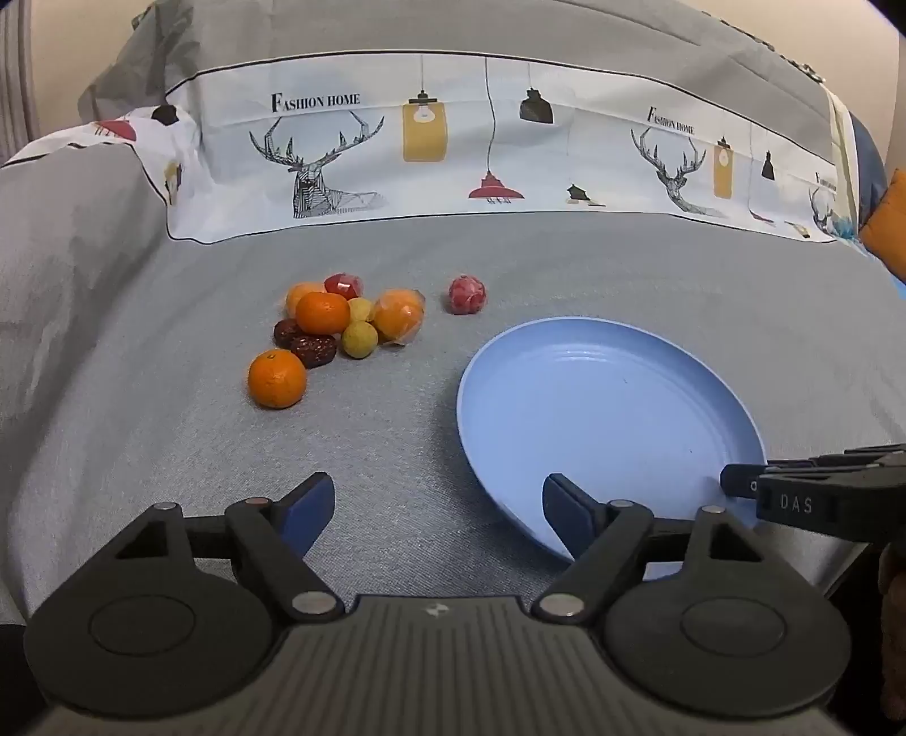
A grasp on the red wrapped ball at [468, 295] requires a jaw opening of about 0.033 m.
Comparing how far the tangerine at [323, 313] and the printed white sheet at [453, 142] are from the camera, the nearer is the tangerine.
